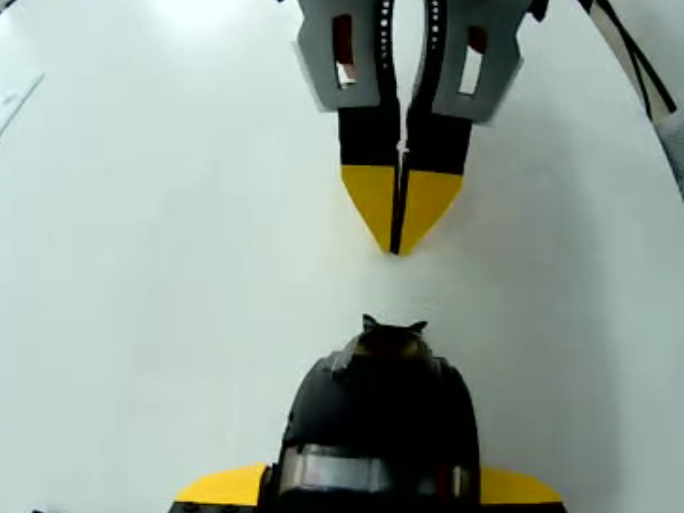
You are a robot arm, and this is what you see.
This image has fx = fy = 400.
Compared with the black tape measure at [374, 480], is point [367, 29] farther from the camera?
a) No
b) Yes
b) Yes
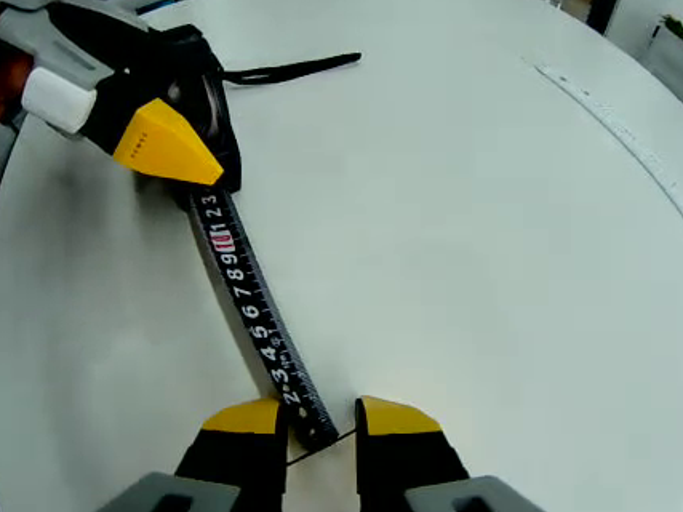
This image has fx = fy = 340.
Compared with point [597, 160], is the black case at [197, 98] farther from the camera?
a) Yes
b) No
b) No
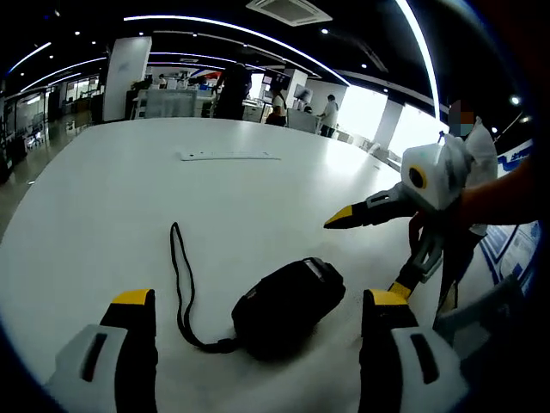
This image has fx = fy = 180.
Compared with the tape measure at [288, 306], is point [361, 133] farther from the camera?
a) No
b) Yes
b) Yes
